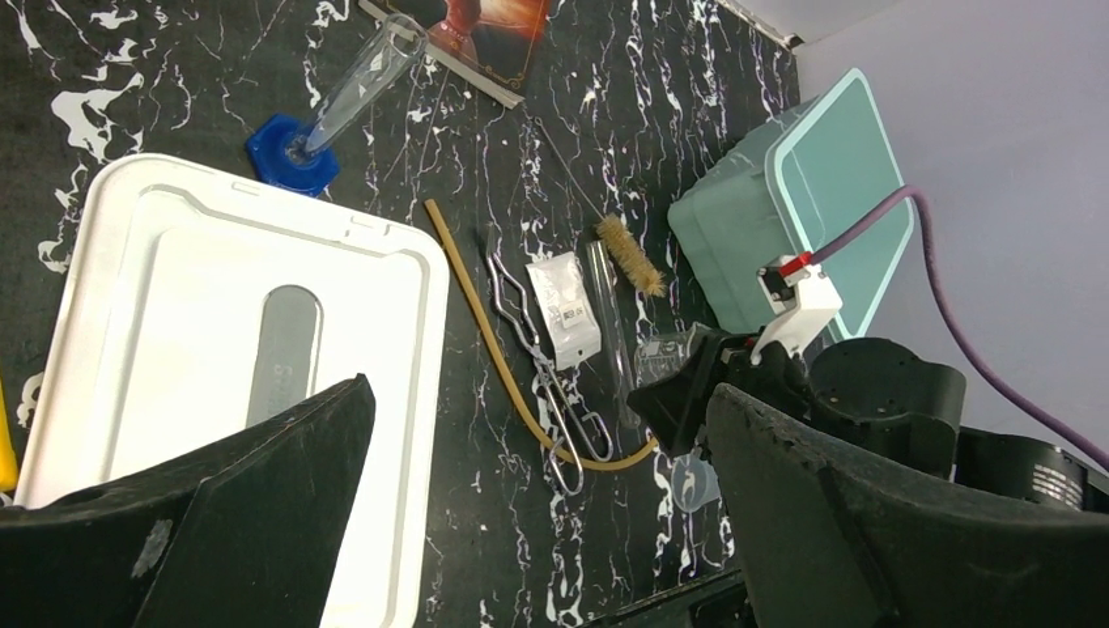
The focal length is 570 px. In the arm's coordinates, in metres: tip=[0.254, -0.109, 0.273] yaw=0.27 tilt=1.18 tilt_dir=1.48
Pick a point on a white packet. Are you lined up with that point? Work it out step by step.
White packet: at (556, 274)
Where the gripper would land if it went straight down: (266, 402)
Error right in the image ≈ 0.230 m
Error up in the image ≈ 0.116 m
Image right, in the arm's axes = (cos(yaw), sin(yaw)) = (cos(0.27), sin(0.27)) = (0.964, 0.267)
Image up, in the arm's axes = (-sin(yaw), cos(yaw)) = (-0.267, 0.964)
Move = error right × image right + error up × image up = 0.230 × (0.964, 0.267) + 0.116 × (-0.267, 0.964) = (0.191, 0.173) m
Target = tip + move = (0.254, -0.109) + (0.191, 0.173) = (0.445, 0.064) m
Length of the move = √(0.191² + 0.173²) = 0.258 m
Lined up (within 0.02 m)? 0.258 ≥ 0.02, so no
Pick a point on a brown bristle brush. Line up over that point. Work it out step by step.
Brown bristle brush: at (621, 245)
Where the gripper would land if it went straight down: (266, 402)
Error right in the image ≈ 0.298 m
Error up in the image ≈ 0.152 m
Image right, in the arm's axes = (cos(yaw), sin(yaw)) = (cos(0.27), sin(0.27)) = (0.964, 0.267)
Image up, in the arm's axes = (-sin(yaw), cos(yaw)) = (-0.267, 0.964)
Move = error right × image right + error up × image up = 0.298 × (0.964, 0.267) + 0.152 × (-0.267, 0.964) = (0.247, 0.226) m
Target = tip + move = (0.254, -0.109) + (0.247, 0.226) = (0.501, 0.117) m
Length of the move = √(0.247² + 0.226²) = 0.335 m
Already lined up (within 0.02 m)? 0.335 ≥ 0.02, so no
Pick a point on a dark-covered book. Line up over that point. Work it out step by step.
Dark-covered book: at (483, 32)
Where the gripper would land if it went straight down: (266, 402)
Error right in the image ≈ 0.140 m
Error up in the image ≈ 0.306 m
Image right, in the arm's axes = (cos(yaw), sin(yaw)) = (cos(0.27), sin(0.27)) = (0.964, 0.267)
Image up, in the arm's axes = (-sin(yaw), cos(yaw)) = (-0.267, 0.964)
Move = error right × image right + error up × image up = 0.140 × (0.964, 0.267) + 0.306 × (-0.267, 0.964) = (0.053, 0.332) m
Target = tip + move = (0.254, -0.109) + (0.053, 0.332) = (0.307, 0.223) m
Length of the move = √(0.053² + 0.332²) = 0.336 m
Already lined up (within 0.02 m)? 0.336 ≥ 0.02, so no
